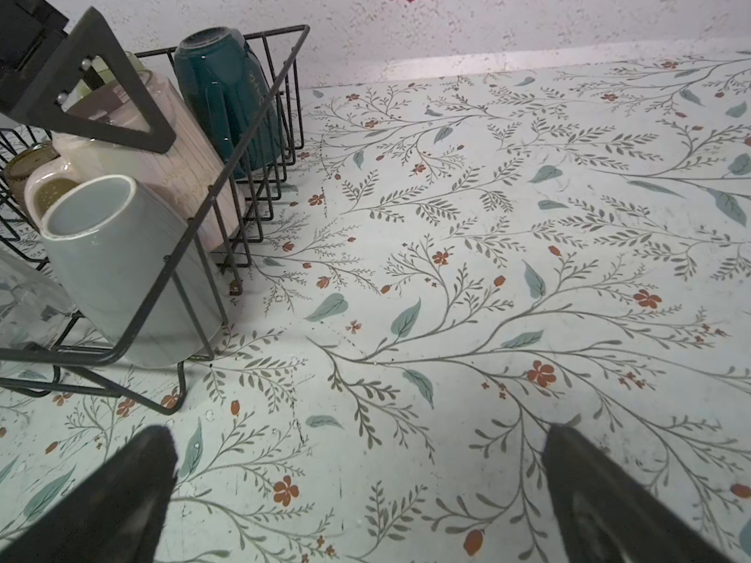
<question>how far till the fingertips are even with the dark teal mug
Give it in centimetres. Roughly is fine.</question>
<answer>30 cm</answer>
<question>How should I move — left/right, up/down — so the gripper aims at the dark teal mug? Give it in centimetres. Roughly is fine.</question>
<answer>12 cm left, 4 cm up</answer>
